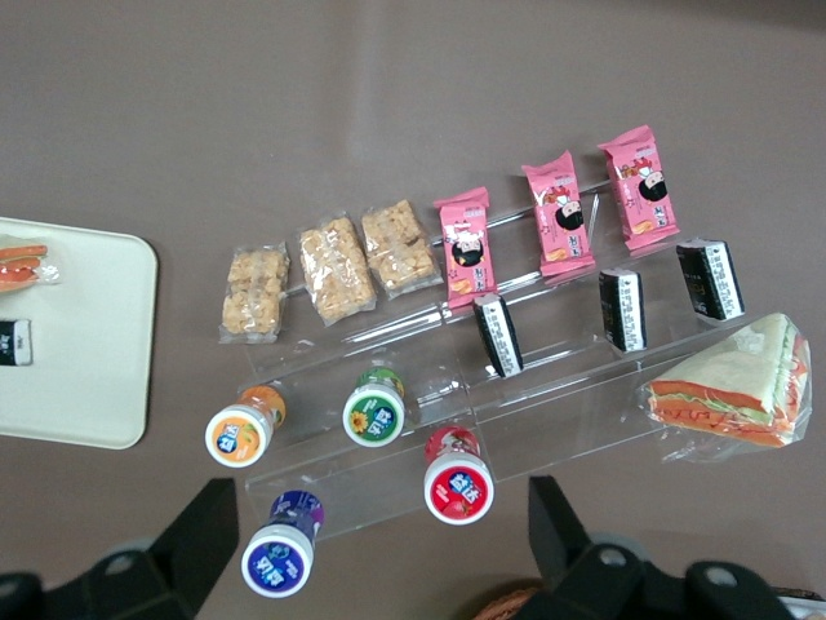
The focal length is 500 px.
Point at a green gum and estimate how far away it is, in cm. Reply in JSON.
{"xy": [373, 411], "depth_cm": 44.9}
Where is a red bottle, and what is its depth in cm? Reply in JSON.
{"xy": [454, 482], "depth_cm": 38.7}
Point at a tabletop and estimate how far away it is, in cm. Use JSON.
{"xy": [386, 116], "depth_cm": 57.8}
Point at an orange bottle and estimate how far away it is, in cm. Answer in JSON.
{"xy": [241, 426], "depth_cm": 44.4}
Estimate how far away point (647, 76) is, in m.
0.57
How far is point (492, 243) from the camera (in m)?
0.59
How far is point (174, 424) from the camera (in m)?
0.62
